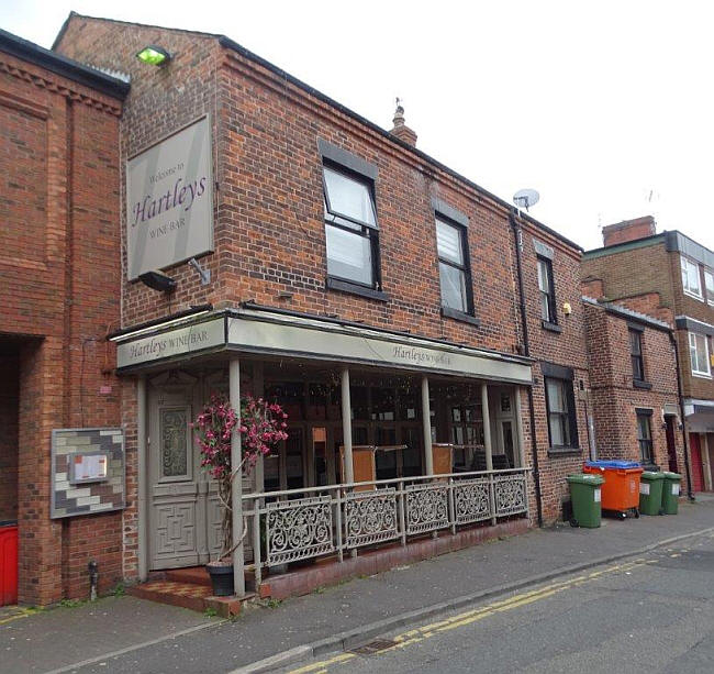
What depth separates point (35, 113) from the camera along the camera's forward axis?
8.47 meters

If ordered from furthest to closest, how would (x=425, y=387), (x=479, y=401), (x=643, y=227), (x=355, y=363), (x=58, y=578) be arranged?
(x=643, y=227), (x=479, y=401), (x=425, y=387), (x=355, y=363), (x=58, y=578)

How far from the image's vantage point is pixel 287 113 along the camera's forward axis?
916cm

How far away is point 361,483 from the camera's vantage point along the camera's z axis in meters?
8.80

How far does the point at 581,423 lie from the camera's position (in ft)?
50.7

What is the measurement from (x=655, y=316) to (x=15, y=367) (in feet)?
62.8

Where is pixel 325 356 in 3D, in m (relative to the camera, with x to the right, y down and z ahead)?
(-0.39, 0.25, 8.55)

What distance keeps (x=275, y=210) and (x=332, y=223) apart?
1244 millimetres

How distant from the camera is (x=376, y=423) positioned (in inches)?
464

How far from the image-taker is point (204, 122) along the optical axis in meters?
8.32

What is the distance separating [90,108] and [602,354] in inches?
499

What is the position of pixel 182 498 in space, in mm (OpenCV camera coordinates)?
(-2224, 2062, 8734)

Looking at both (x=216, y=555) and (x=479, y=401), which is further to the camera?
(x=479, y=401)

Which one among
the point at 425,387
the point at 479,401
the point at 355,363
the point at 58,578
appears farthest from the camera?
the point at 479,401

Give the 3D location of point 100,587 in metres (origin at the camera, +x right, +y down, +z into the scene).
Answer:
(-2.99, 2.92, 7.96)

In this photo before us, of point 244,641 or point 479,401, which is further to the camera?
point 479,401

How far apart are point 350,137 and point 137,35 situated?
3.28 metres

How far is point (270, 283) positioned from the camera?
8352mm

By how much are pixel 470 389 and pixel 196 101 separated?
24.4ft

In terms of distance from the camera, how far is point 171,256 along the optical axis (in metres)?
8.43

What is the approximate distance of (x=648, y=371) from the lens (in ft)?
61.3

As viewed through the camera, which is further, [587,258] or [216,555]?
[587,258]

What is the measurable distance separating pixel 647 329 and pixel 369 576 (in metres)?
13.3
